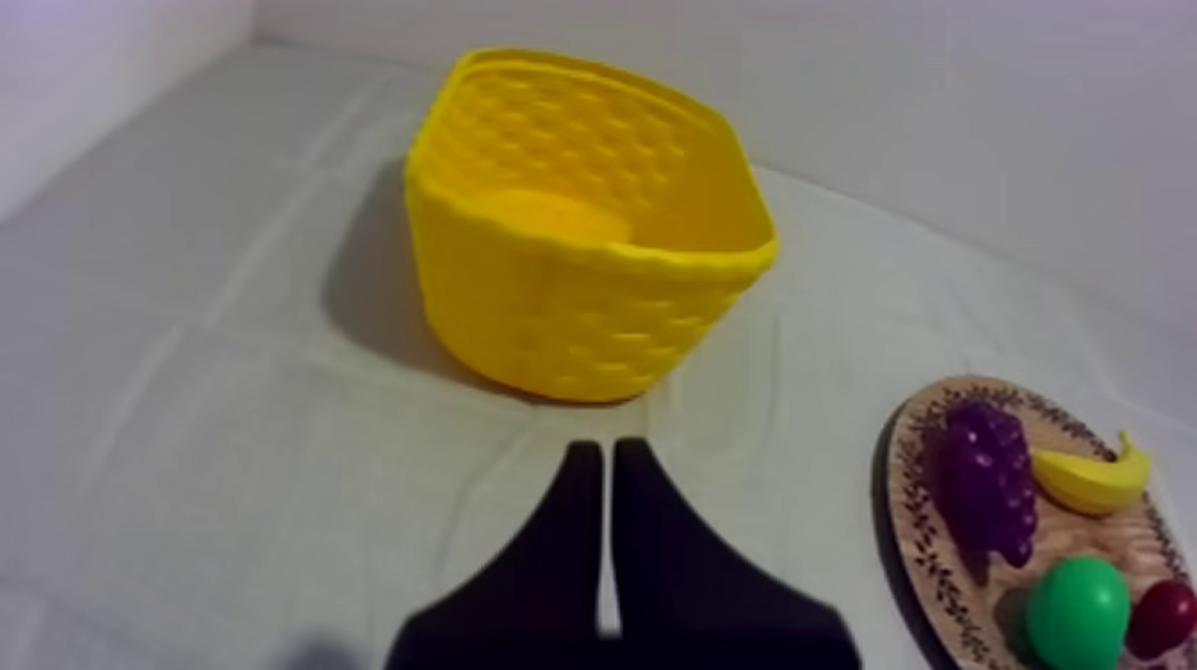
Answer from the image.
- The basket less wide than 40 centimeters? Answer yes or no.
- yes
- Say which is more distant from the camera: the banana or the round wooden board.
- the banana
- How far apart are the basket at (558,134) and the banana at (1091,485) in real space, point to point (centimetres)? Round it.
- That's roughly 49 centimeters.
